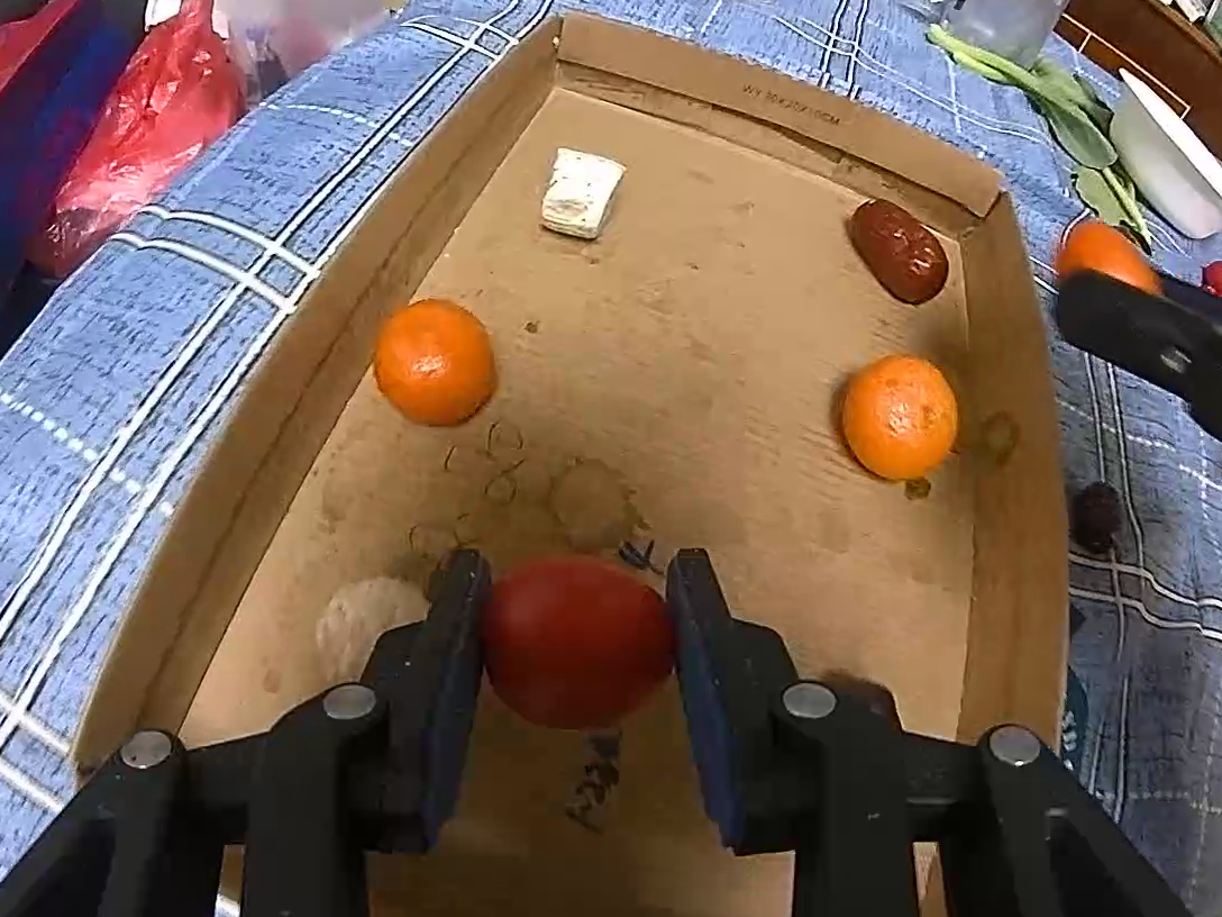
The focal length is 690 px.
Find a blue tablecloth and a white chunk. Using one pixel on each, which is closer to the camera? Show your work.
Blue tablecloth: at (56, 397), depth ≈ 15.4 cm
White chunk: at (583, 192), depth ≈ 20.6 cm
Depths: 15.4 < 20.6
Answer: blue tablecloth
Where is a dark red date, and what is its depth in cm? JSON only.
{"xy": [899, 250], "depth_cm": 22.8}
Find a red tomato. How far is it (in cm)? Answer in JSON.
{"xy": [576, 639], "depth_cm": 9.7}
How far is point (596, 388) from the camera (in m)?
0.196
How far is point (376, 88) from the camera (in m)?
0.252
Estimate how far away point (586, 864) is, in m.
0.128
